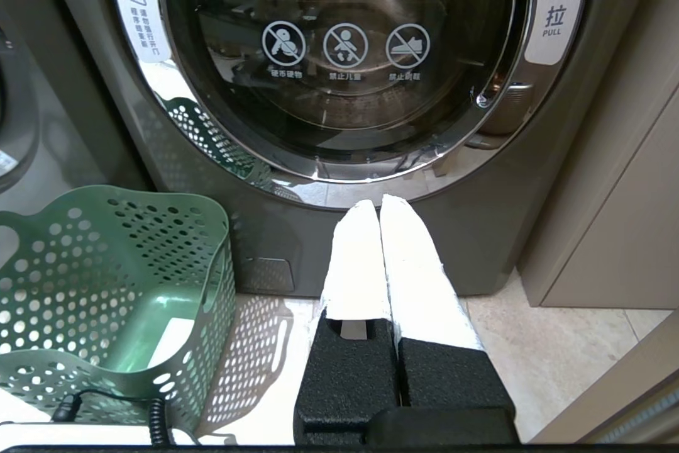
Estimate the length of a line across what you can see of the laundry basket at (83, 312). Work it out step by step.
Physical size ≈ 32.7 cm
Edge pixels: (74, 392), (99, 185)
Size in pixels = √((99 − 74)² + (392 − 185)²) = 209 px
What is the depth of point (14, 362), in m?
0.523
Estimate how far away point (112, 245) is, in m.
0.767
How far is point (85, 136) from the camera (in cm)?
62.3
